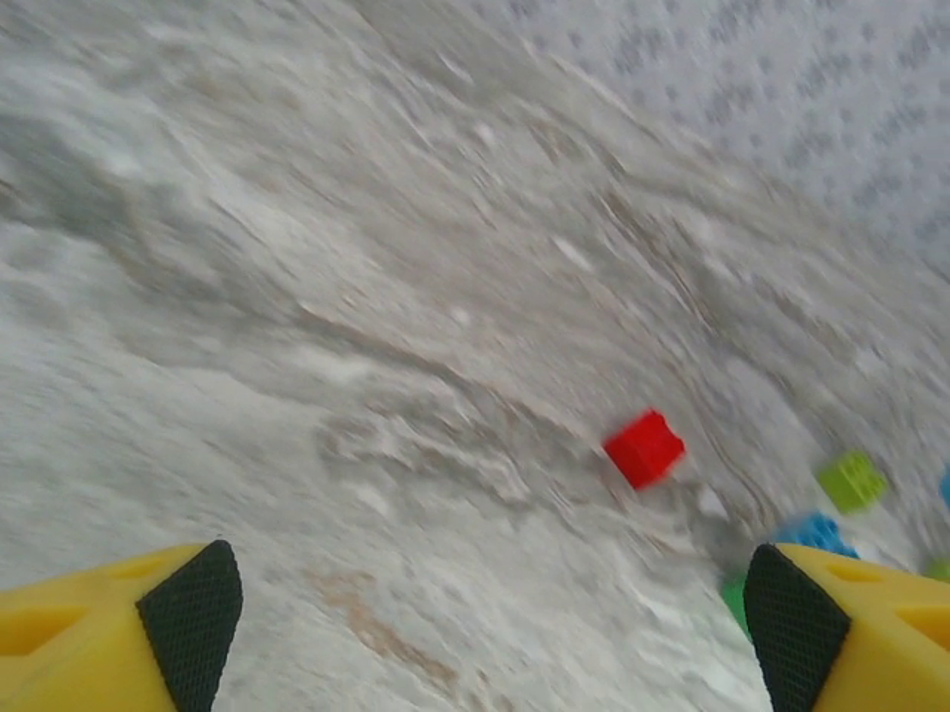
Counting objects from the left edge of the photo, would the red brick near [643, 448] be counted before the lime brick near [851, 479]?
Answer:
Yes
If a person looks straight into the lens, is the red brick near [643, 448] on their right side relative to the lime brick near [851, 479]?
Answer:
Yes
